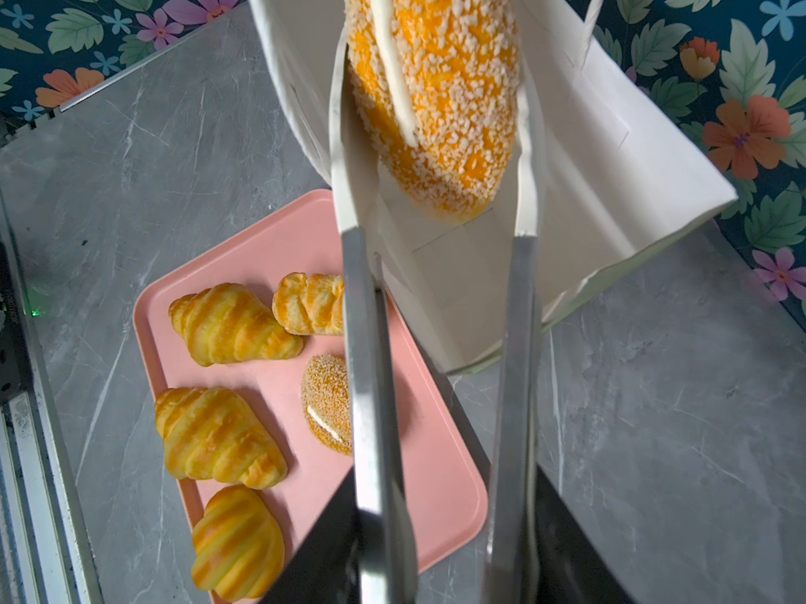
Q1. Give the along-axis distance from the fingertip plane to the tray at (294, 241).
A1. 333 mm

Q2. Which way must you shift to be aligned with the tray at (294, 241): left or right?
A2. Left

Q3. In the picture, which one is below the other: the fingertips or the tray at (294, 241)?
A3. The fingertips

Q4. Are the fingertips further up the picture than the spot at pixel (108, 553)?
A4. Yes

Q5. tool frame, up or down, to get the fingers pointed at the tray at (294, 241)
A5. Down

